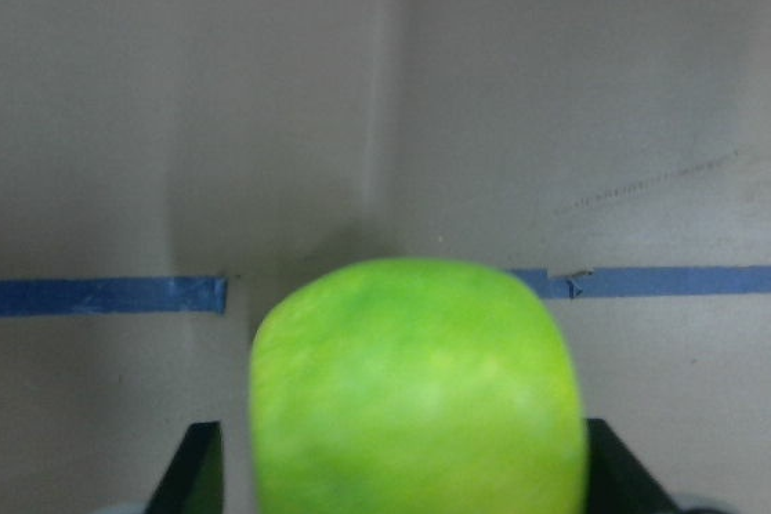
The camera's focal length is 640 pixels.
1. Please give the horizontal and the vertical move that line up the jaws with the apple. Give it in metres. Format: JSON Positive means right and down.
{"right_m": 0.004, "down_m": -0.014}
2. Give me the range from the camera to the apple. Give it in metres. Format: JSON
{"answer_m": 0.144}
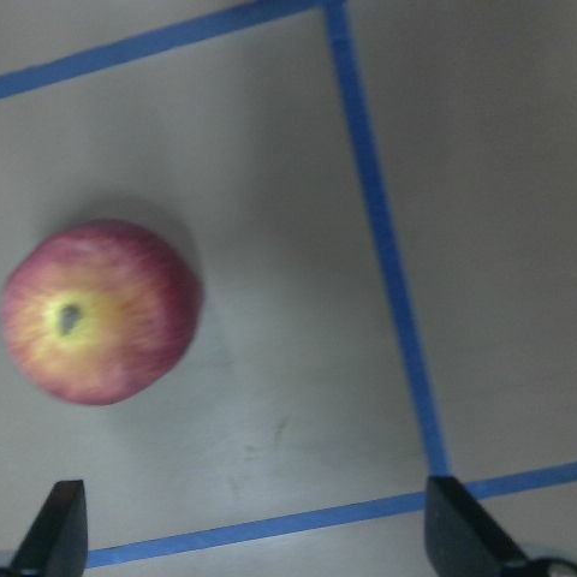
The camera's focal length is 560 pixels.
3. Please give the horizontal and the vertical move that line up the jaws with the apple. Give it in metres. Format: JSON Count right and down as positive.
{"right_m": -0.055, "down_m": -0.046}
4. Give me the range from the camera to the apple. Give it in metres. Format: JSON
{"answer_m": 0.222}
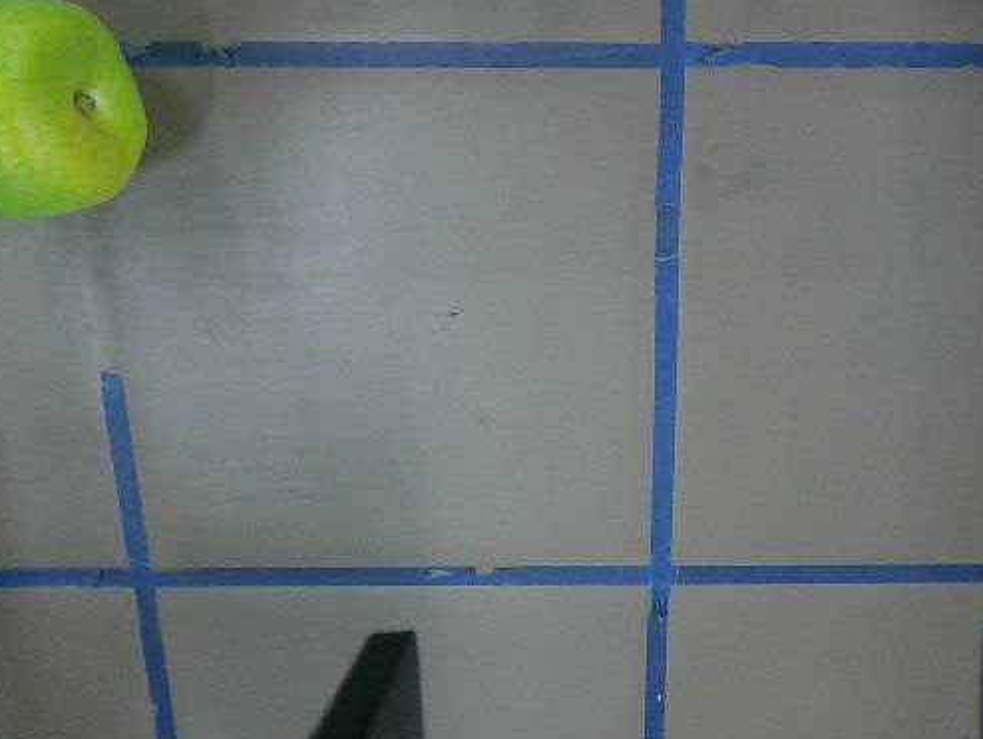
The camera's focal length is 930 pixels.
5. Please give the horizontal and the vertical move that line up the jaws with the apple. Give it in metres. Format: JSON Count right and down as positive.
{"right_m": -0.208, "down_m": -0.115}
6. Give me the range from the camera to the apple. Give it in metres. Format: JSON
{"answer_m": 0.319}
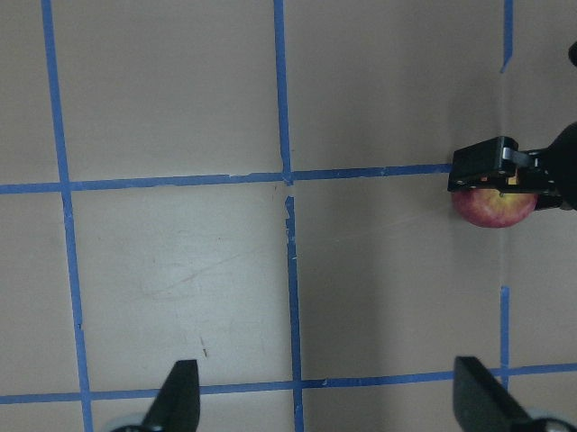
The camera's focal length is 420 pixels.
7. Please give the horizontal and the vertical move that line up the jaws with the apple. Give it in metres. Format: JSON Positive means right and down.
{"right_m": 0.173, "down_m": -0.040}
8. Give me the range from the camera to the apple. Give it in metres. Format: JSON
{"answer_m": 0.402}
